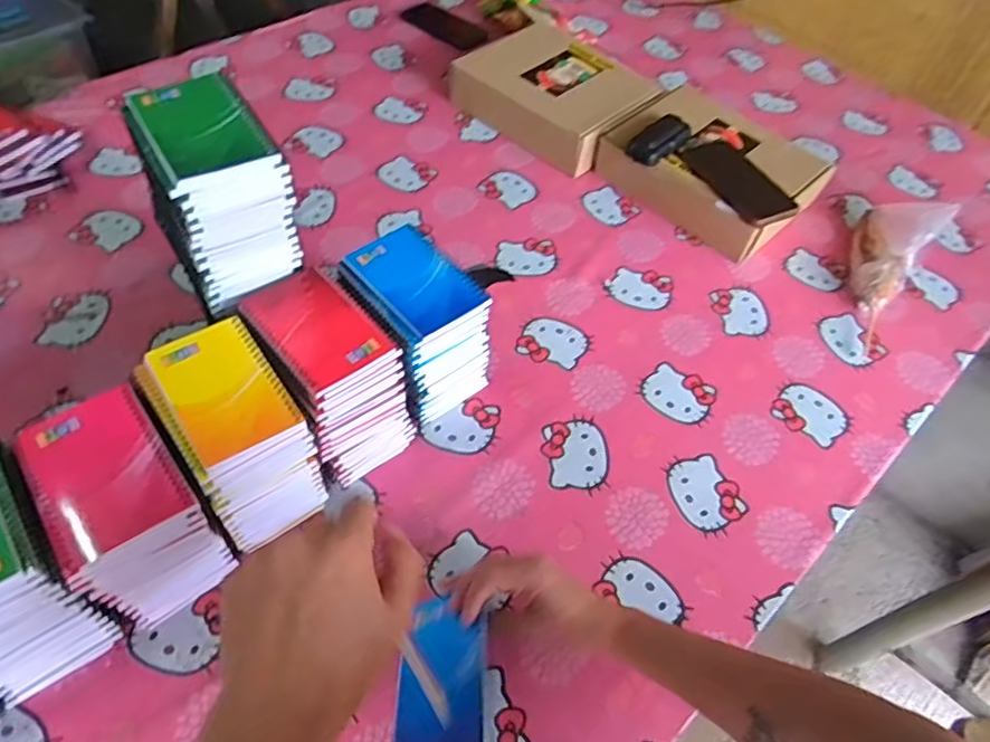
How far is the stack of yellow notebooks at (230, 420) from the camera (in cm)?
57.3
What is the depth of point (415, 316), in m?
0.61
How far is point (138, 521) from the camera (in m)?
0.48
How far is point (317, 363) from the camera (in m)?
0.58
